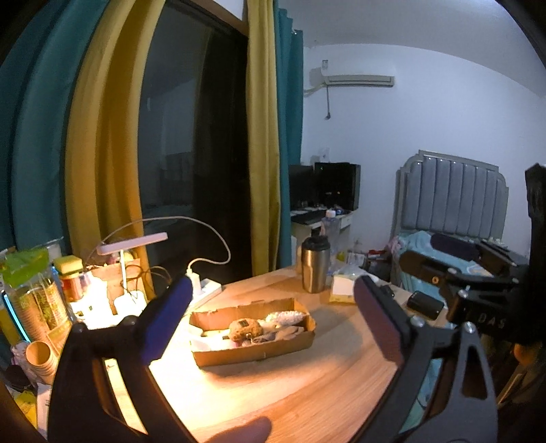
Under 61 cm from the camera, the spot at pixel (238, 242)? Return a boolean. false
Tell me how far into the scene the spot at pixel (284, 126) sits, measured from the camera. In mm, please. 1194 mm
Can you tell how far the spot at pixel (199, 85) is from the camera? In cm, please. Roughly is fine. 102 cm
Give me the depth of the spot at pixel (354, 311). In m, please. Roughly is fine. 0.51 m
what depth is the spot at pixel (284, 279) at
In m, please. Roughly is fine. 0.71 m
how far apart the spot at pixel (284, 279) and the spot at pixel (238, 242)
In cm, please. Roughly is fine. 62 cm
